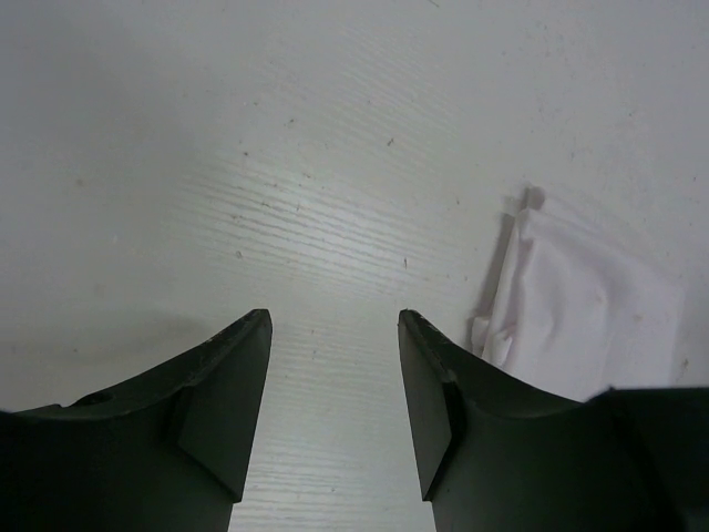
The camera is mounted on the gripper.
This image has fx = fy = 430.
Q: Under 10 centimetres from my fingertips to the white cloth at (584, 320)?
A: No.
